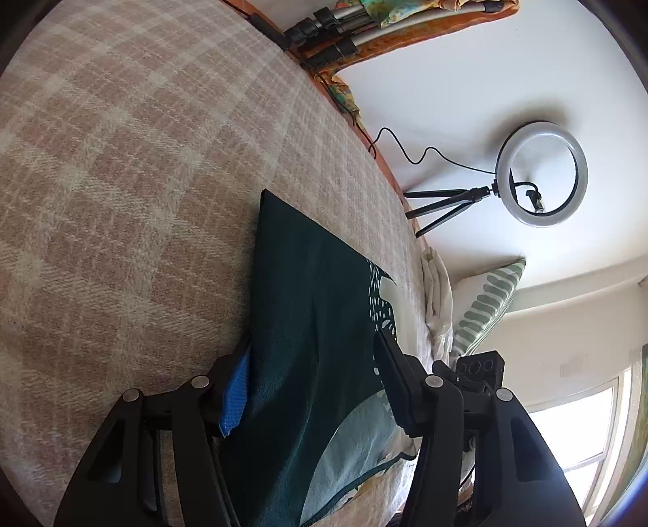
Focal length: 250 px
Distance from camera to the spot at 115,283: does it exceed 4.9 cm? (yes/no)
yes
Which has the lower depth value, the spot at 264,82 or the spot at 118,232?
the spot at 118,232
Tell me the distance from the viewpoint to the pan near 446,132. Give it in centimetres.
I can't find the pan in this picture.
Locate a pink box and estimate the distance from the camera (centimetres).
I don't see the pink box anywhere in the frame.
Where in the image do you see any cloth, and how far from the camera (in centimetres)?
316,324, 13.6 cm
